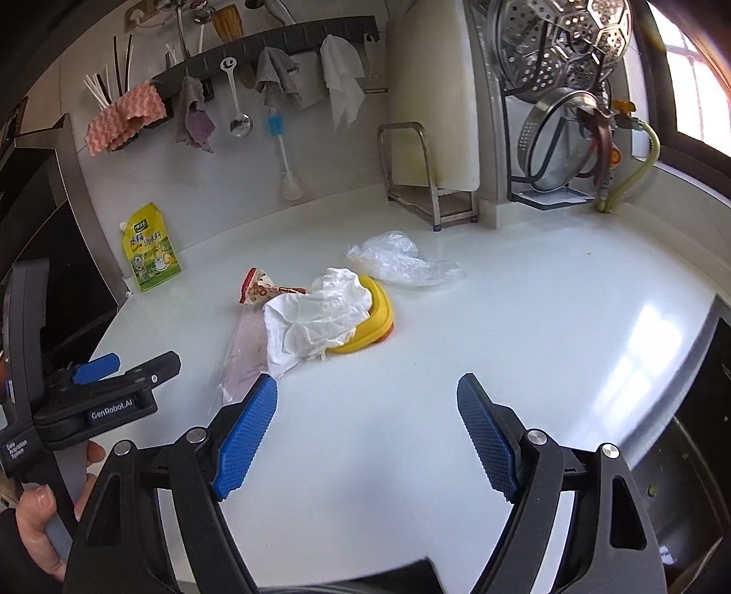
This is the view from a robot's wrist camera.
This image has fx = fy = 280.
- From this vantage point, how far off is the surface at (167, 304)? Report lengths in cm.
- 40.7 cm
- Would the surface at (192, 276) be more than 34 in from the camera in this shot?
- nope
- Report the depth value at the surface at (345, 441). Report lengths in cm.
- 17.7 cm
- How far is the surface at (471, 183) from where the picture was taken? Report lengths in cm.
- 30.1 cm
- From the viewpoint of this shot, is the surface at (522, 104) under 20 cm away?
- nope
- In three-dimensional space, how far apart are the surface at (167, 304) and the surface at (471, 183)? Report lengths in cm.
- 51.2 cm
